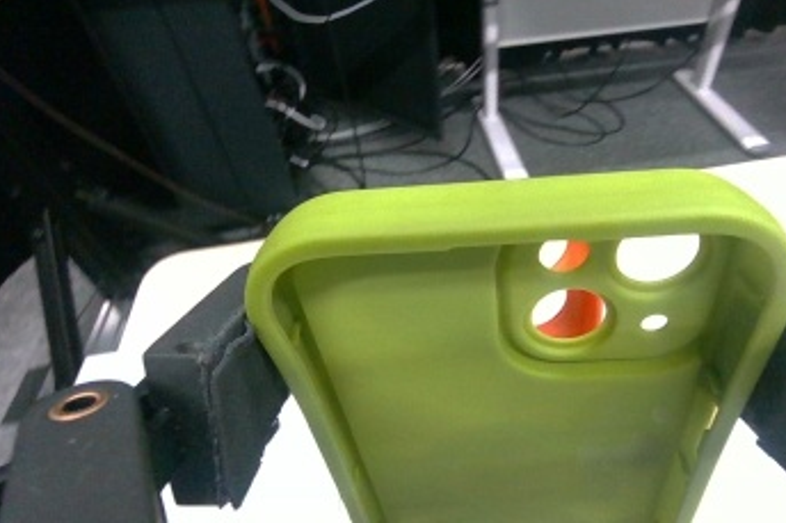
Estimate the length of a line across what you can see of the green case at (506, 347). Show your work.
Physical size ≈ 7.5 cm
Opposite edges: (266, 347), (773, 347)
Apparent size = 773 − 266 = 507 px
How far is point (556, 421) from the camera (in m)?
0.092
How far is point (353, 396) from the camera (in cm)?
8.8
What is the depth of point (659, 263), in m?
0.309
